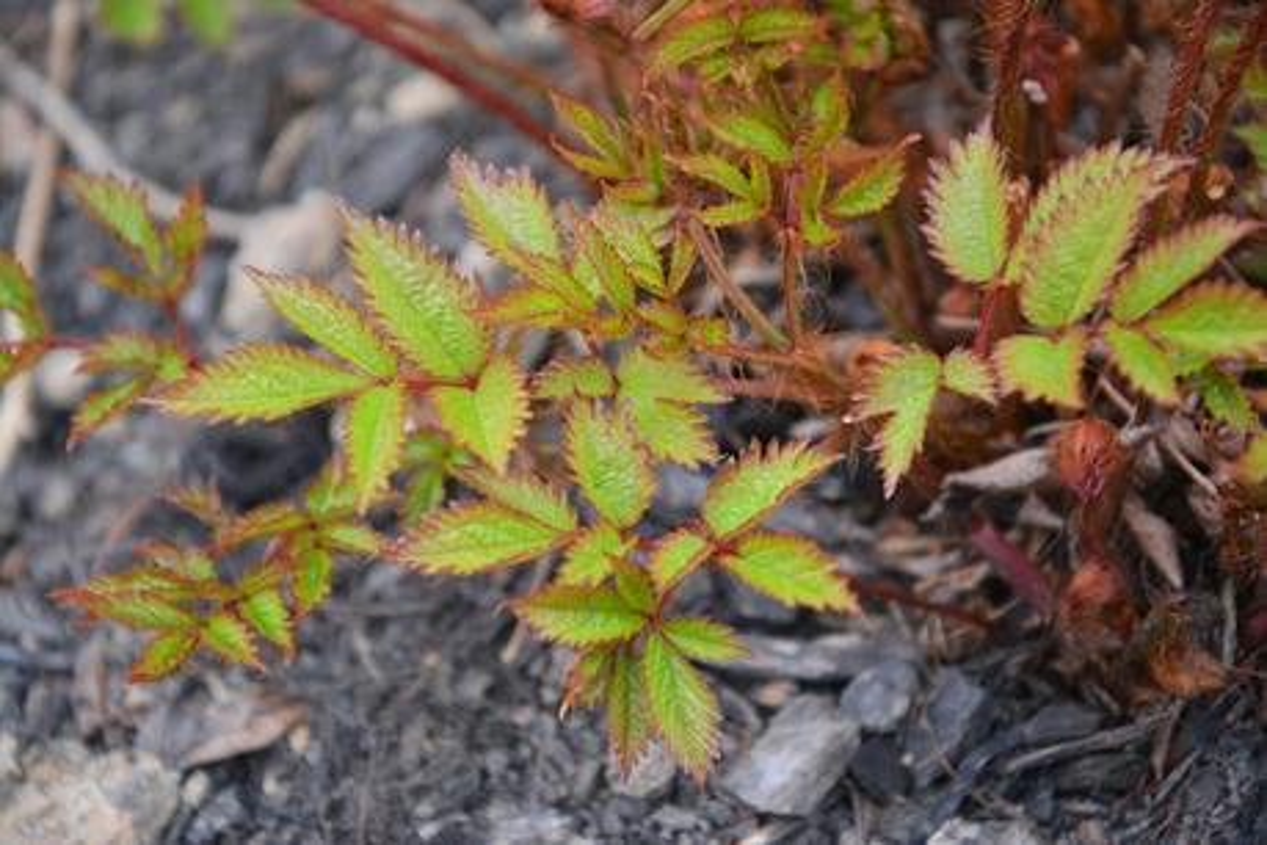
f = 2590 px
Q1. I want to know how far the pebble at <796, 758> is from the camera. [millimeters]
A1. That's 581 millimeters.

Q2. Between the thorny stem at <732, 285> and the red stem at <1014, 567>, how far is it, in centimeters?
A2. 9.8 centimeters

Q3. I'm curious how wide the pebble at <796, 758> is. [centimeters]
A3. My estimate is 2.0 centimeters.

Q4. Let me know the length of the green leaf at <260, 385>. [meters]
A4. Maybe 0.039 meters.

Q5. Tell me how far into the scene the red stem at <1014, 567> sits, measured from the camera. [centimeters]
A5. About 57.9 centimeters from the camera.

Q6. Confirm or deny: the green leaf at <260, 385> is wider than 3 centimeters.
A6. no

